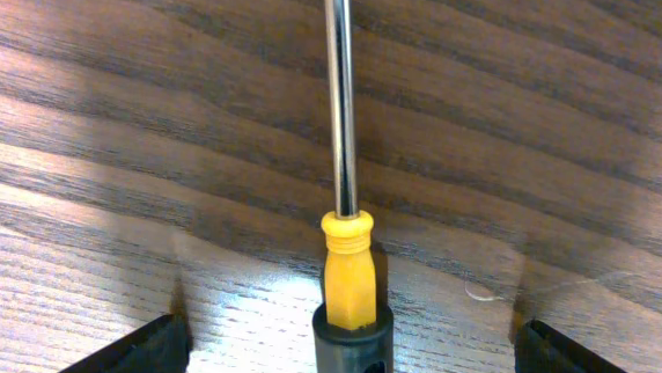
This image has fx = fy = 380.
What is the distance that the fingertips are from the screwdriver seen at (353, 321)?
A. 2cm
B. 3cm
A.
